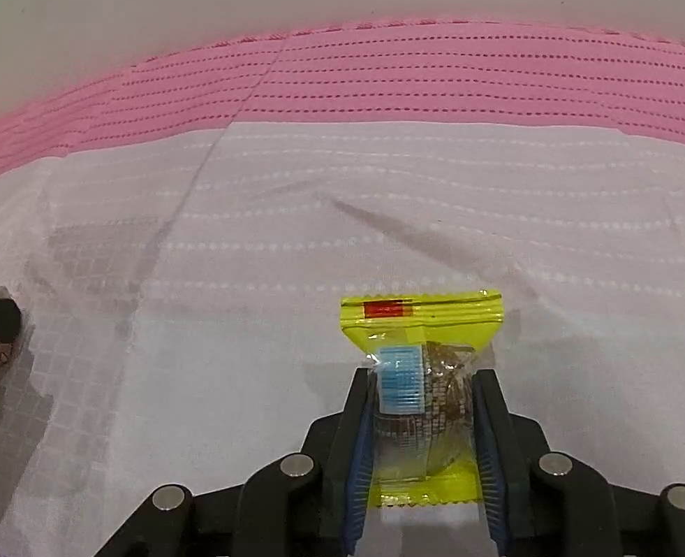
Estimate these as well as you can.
The distance between the lens and the glossy yellow snack packet at pixel [420, 359] is 10cm.
The camera is separated from the spot at pixel [452, 212] by 17cm.
In this image, the spot at pixel [399, 73] is behind the spot at pixel [172, 183] by roughly 4cm.
